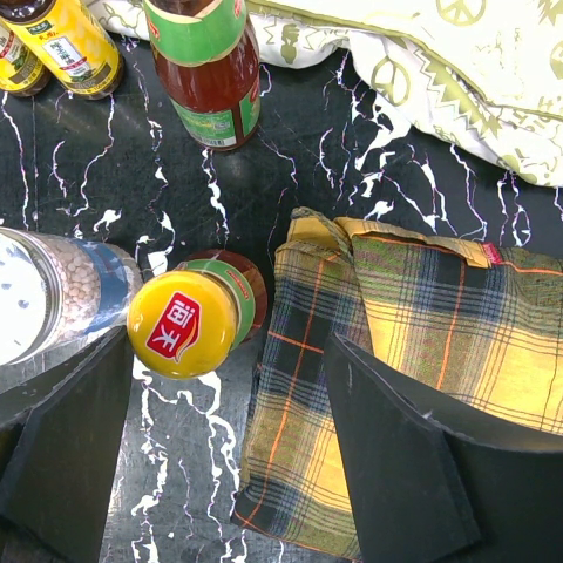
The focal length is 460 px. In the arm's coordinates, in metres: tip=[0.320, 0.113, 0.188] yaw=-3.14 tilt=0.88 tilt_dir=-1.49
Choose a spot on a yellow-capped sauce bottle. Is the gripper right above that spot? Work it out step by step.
Yellow-capped sauce bottle: at (59, 29)
Spot straight below the gripper: (224, 346)
Offset right in the image: about -0.096 m
Offset up in the image: about 0.155 m
Image right, in the arm's axes = (cos(yaw), sin(yaw)) = (cos(-3.14), sin(-3.14)) = (-1.000, -0.002)
Image up, in the arm's axes = (-sin(yaw), cos(yaw)) = (0.002, -1.000)
Move = offset right * image right + offset up * image up = -0.096 * (-1.000, -0.002) + 0.155 * (0.002, -1.000) = (0.096, -0.155) m
New position = tip + move = (0.320, 0.113) + (0.096, -0.155) = (0.416, -0.042) m
Length of the move = sqrt(0.096^2 + (-0.155)^2) = 0.182 m
Lined up (within 0.02 m)? 0.182 >= 0.02, so no
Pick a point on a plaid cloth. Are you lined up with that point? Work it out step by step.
Plaid cloth: at (492, 325)
Spot straight below the gripper: (224, 346)
Offset right in the image: about 0.142 m
Offset up in the image: about -0.003 m
Image right, in the arm's axes = (cos(yaw), sin(yaw)) = (cos(-3.14), sin(-3.14)) = (-1.000, -0.002)
Image up, in the arm's axes = (-sin(yaw), cos(yaw)) = (0.002, -1.000)
Move = offset right * image right + offset up * image up = 0.142 * (-1.000, -0.002) + (-0.003) * (0.002, -1.000) = (-0.142, 0.003) m
New position = tip + move = (0.320, 0.113) + (-0.142, 0.003) = (0.178, 0.116) m
Length of the move = sqrt((-0.142)^2 + 0.003^2) = 0.142 m
Lined up (within 0.02 m)? 0.142 >= 0.02, so no
